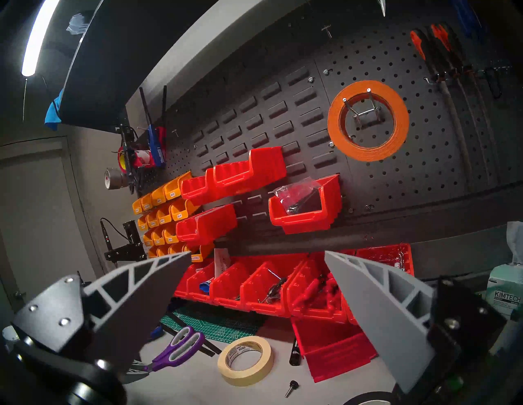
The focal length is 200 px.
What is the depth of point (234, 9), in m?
0.58
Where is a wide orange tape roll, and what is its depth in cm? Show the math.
Location: (354, 92)
Edges: (327, 120), (409, 120)
Apparent size = 409 - 327 = 82 px
Actual size ≈ 11.4 cm
Depth = focal length * actual size / apparent size = 200 * 11.4 / 82 = 27.8 cm
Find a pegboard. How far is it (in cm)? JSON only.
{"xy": [269, 95], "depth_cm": 47.4}
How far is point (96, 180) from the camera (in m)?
1.60
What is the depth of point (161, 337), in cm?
54.0
